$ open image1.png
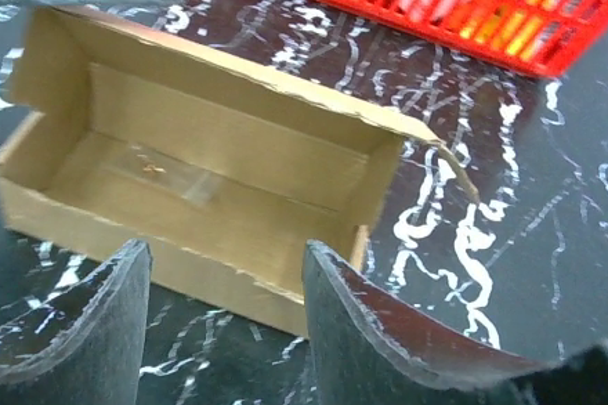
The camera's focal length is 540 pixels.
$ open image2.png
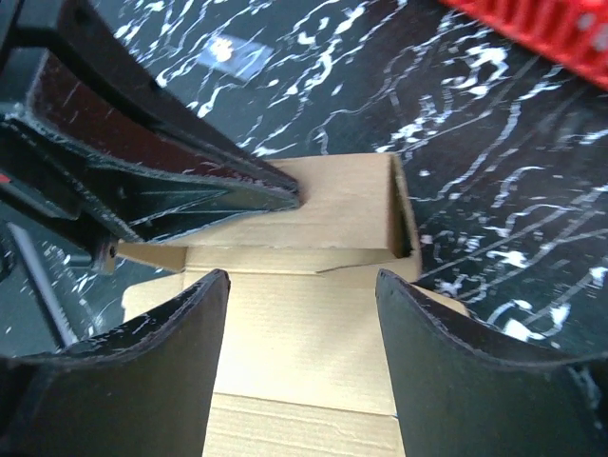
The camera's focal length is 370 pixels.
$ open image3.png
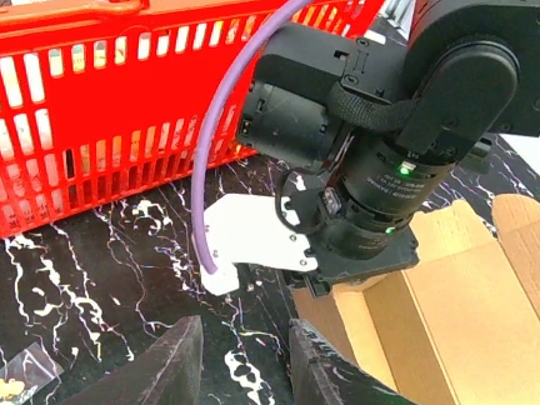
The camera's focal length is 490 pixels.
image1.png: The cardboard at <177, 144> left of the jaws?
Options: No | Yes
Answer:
Yes
